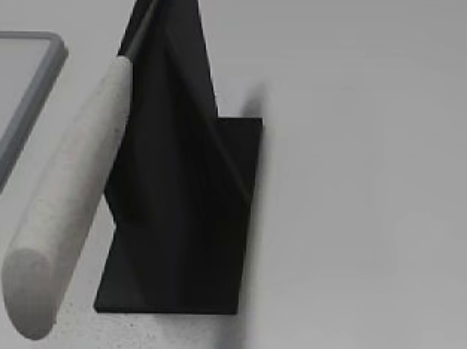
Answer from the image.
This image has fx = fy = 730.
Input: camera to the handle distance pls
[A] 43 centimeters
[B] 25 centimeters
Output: [B] 25 centimeters
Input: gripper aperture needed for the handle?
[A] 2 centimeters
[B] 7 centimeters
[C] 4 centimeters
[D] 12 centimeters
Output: [A] 2 centimeters
